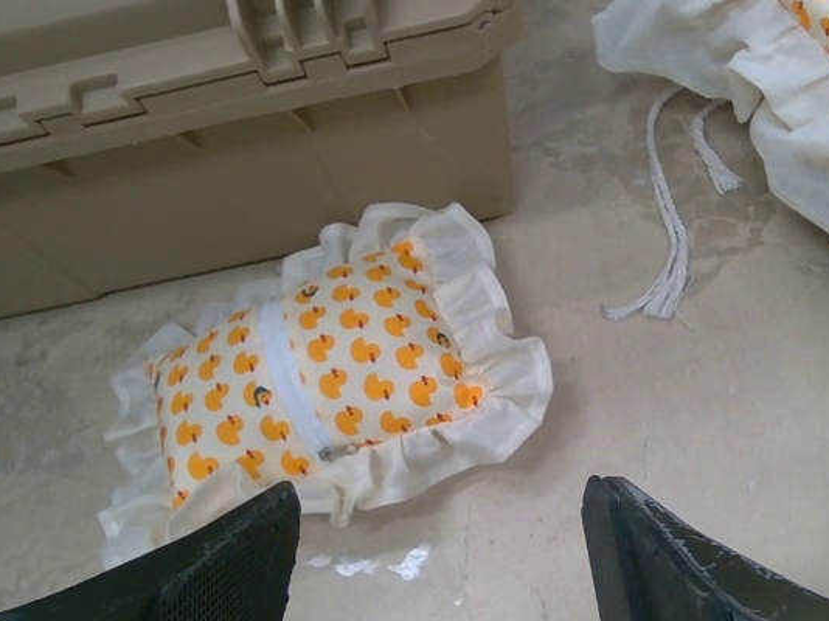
> What side-to-side motion aligns the claw with the white ruffle at (374,477)? Answer in inches.
It comes to 2.0 inches left.
> Is the pillow at (353,384) sitting left or right of the fingertips?
Hmm, left.
> please estimate depth for the pillow at (353,384)
Answer in inches.
Its depth is about 14.2 inches.
> Please estimate how far the white ruffle at (374,477) lies ahead of the gripper tips along its pointing axis. Answer in inches.
4.5 inches ahead.
